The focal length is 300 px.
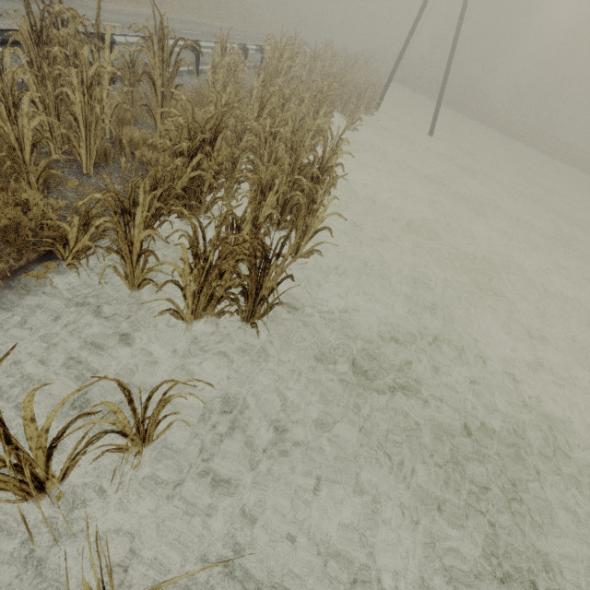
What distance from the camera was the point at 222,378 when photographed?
3498 mm

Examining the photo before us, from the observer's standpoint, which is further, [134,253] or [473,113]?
[473,113]

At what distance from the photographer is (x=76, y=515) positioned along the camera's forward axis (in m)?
2.32

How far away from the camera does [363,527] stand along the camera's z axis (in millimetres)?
2898

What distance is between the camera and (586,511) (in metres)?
3.84

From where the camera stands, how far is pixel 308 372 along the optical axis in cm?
394

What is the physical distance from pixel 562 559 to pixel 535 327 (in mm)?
4806

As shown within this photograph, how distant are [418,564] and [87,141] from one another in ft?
21.5

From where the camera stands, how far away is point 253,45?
13766 millimetres

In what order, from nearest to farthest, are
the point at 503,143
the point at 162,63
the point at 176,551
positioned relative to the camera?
1. the point at 176,551
2. the point at 162,63
3. the point at 503,143

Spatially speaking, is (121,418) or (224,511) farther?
(224,511)

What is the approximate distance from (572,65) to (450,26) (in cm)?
2376

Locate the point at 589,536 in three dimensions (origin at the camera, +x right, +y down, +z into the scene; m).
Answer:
(3.61, 2.95, 3.61)

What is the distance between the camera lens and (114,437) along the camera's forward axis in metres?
2.76

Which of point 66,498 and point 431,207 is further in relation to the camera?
point 431,207

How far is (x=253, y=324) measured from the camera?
154 inches

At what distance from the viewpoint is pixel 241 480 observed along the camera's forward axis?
284 cm

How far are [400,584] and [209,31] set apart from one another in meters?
23.6

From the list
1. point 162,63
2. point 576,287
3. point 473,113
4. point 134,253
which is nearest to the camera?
point 134,253

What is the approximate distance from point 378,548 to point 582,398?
5283mm

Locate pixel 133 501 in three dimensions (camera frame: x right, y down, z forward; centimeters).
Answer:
(-137, 174, 249)

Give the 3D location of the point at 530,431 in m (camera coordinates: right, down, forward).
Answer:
(3.59, 2.08, 4.49)

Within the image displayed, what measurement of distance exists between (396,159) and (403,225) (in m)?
6.68
